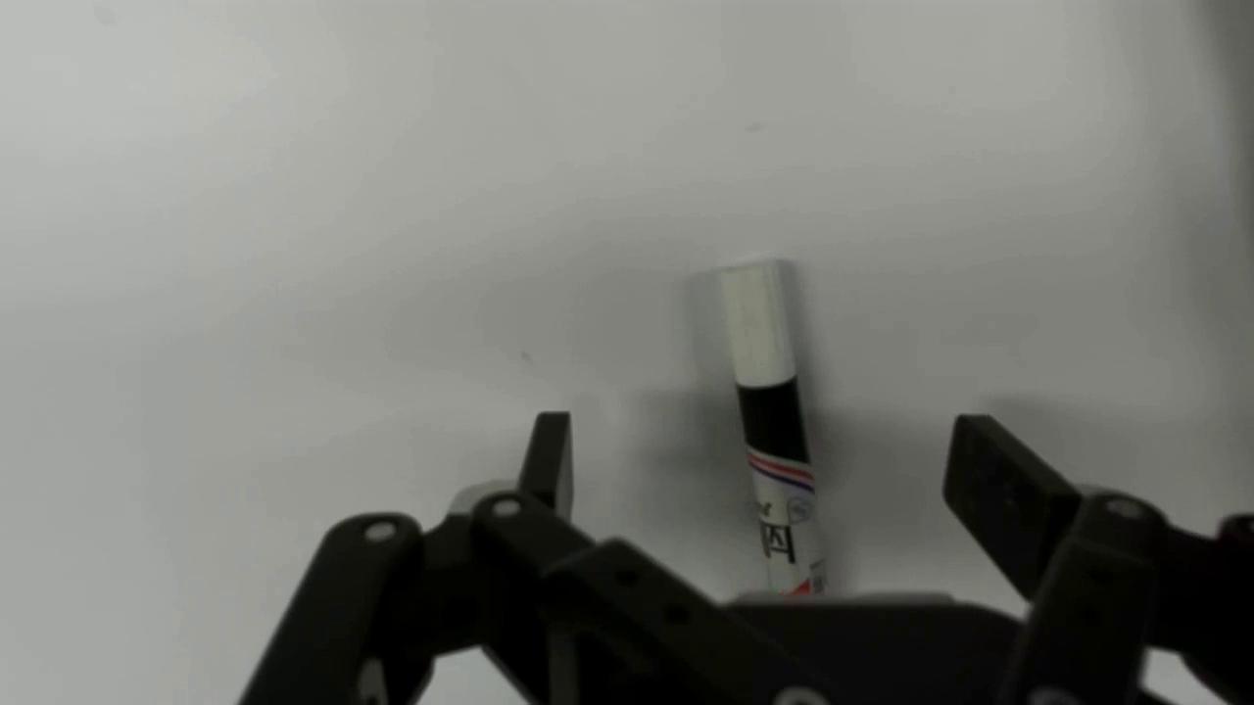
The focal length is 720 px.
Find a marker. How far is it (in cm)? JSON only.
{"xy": [750, 282], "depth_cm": 18.0}
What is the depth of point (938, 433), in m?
0.193
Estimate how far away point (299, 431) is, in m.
0.205
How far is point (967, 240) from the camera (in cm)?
17.8
